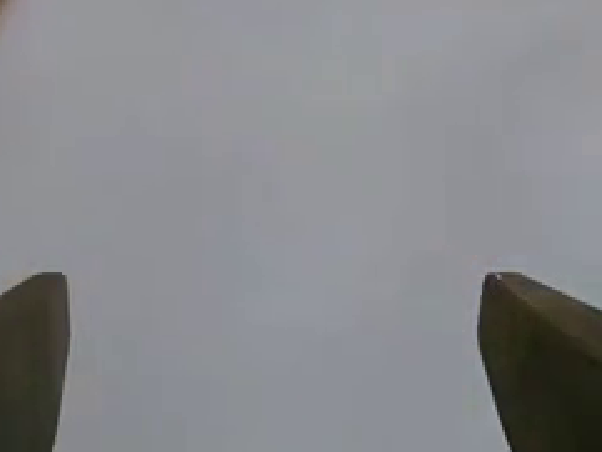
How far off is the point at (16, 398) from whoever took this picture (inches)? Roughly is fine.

3 in.

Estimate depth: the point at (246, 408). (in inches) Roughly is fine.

11 in.

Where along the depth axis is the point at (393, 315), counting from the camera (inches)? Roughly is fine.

12 in.

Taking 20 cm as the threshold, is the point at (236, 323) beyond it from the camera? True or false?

True.

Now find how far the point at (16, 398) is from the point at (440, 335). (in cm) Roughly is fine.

23 cm.

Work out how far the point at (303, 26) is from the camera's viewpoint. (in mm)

418 mm.

